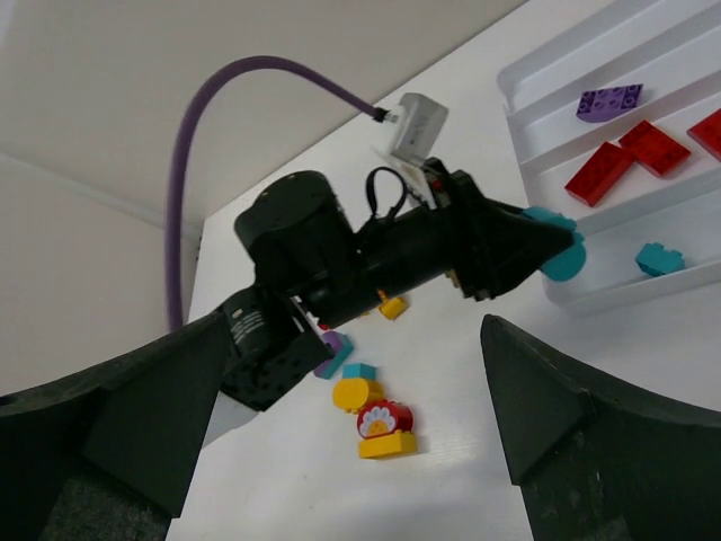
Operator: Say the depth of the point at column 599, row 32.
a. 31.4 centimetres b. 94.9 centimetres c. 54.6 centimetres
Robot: c.
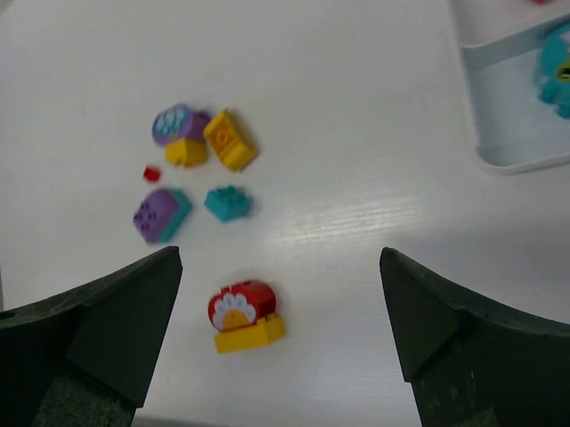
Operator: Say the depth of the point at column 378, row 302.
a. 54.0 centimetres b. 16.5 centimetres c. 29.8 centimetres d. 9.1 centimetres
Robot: c.
